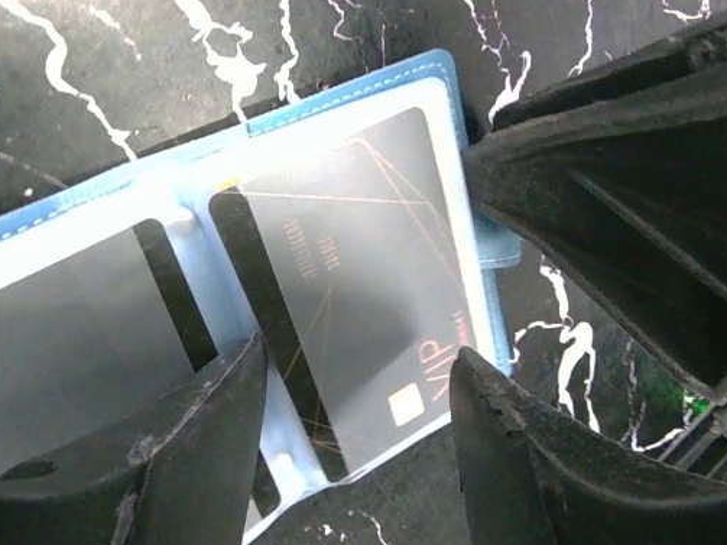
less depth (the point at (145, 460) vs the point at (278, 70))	The point at (145, 460)
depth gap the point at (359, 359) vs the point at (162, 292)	31 mm
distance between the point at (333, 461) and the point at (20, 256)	92 mm
